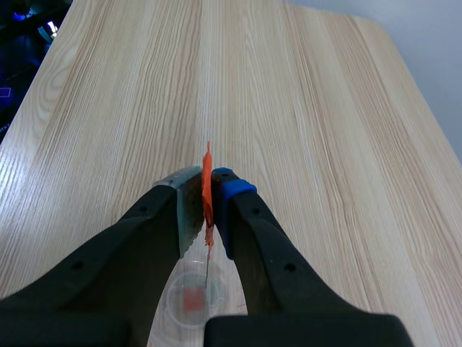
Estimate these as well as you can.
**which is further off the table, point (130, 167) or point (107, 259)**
point (107, 259)

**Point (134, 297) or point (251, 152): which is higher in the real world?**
point (134, 297)

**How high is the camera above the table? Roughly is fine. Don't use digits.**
twenty-eight centimetres

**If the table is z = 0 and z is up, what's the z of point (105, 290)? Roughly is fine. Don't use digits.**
twenty centimetres

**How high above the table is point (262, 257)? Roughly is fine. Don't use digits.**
twenty-one centimetres

